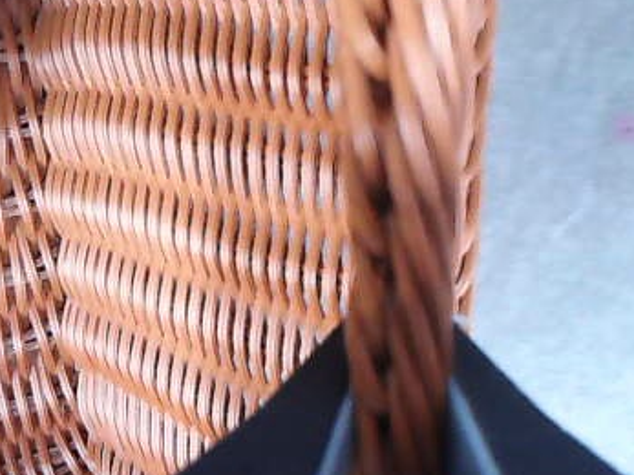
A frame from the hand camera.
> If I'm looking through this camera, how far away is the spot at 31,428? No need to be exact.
27 cm.
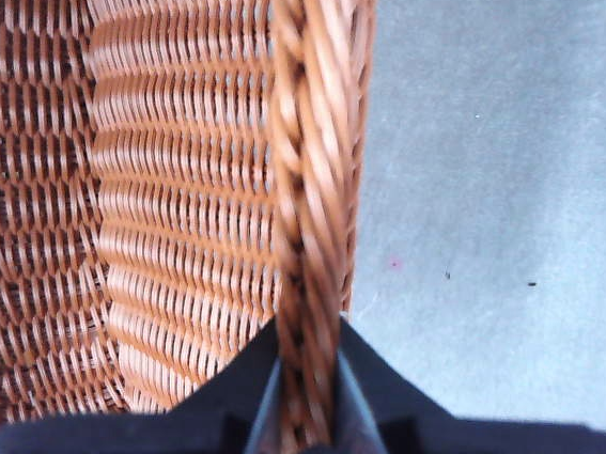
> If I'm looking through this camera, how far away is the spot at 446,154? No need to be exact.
34 cm.
